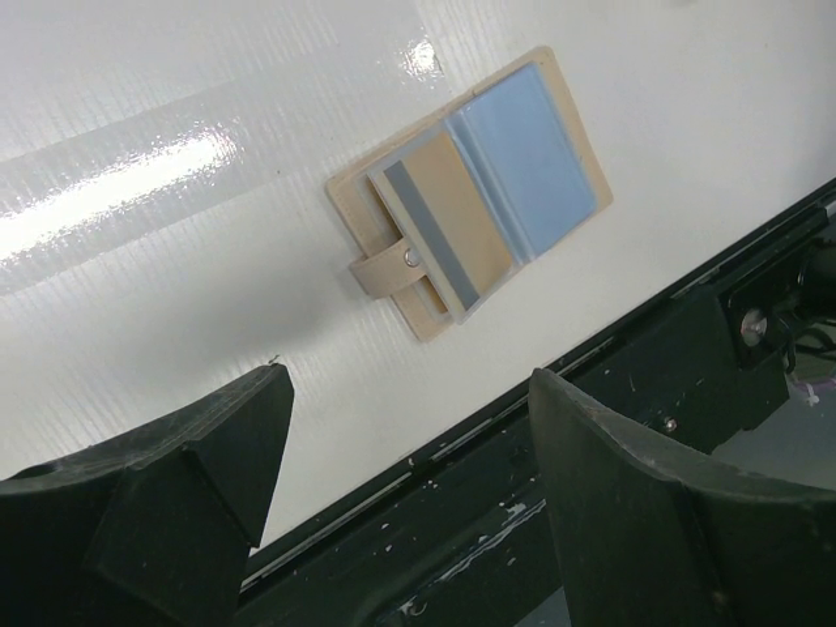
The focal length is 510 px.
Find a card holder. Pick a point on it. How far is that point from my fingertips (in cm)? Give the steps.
Where the fingertips would meet: at (407, 374), depth ~ 15.0 cm
Card holder: at (468, 195), depth ~ 28.1 cm
Ahead = object depth - fingertip depth = 28.1 - 15.0 = 13.1 cm
Right of the fingertips ~ 2.9 cm
Down from the fingertips ~ -8.4 cm
Straight-line distance = sqrt(ahead**2 + right**2 + down**2) = sqrt(13.1**2 + 2.9**2 + (-8.4)**2) = 15.8 cm
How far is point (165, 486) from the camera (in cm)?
7.9
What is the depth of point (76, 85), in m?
0.21
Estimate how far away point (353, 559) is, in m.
0.29
